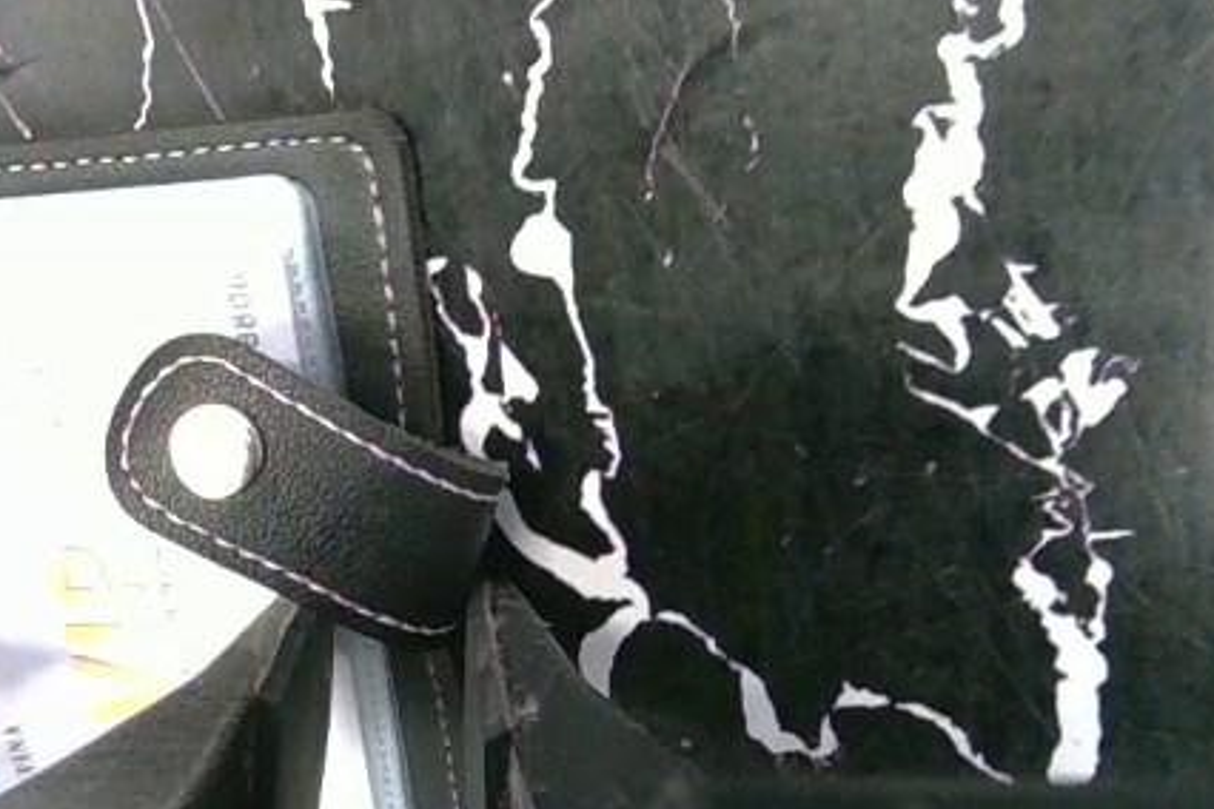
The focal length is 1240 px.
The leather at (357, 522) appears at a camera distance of 12.9 cm.
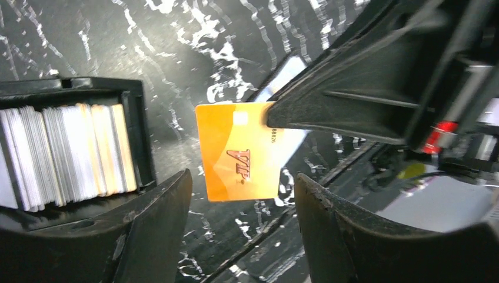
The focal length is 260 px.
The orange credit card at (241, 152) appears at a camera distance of 16.8 cm.
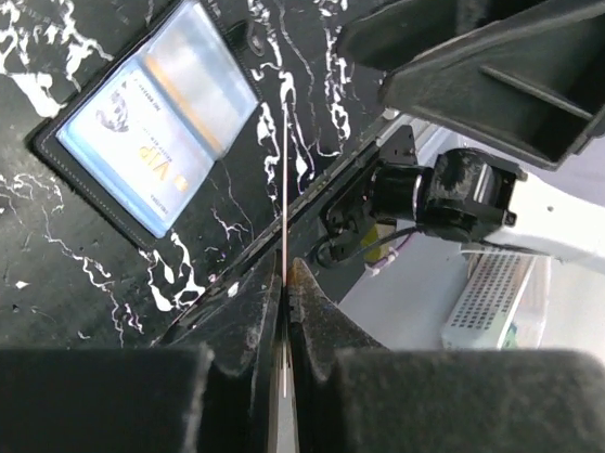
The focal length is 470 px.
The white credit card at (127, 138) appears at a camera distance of 28.3 cm.
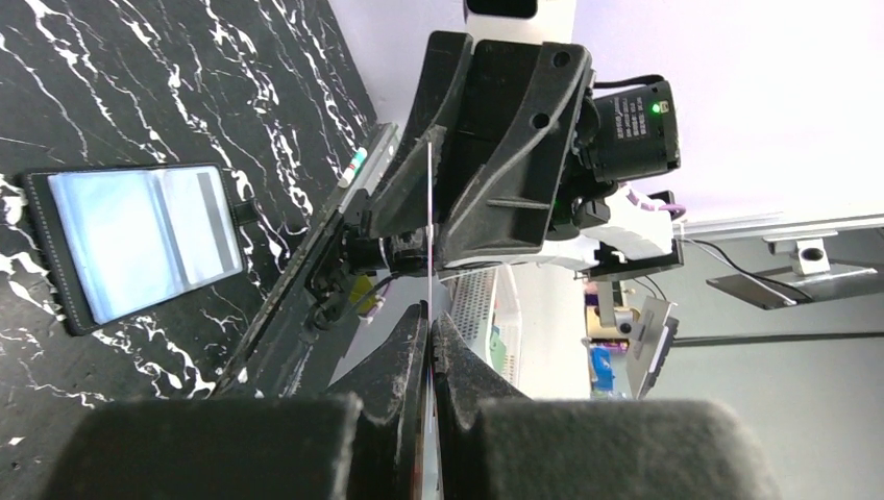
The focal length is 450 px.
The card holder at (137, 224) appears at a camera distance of 31.5 cm.
